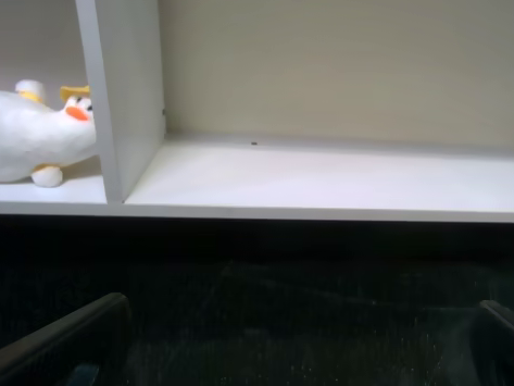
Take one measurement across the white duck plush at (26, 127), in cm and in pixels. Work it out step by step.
True size ≈ 8.7 cm
Edge pixels: (26, 81), (26, 177)
Apparent size = 177 - 81 = 96 px
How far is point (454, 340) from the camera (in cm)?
32.0
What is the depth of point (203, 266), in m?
0.38
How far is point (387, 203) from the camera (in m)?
0.33
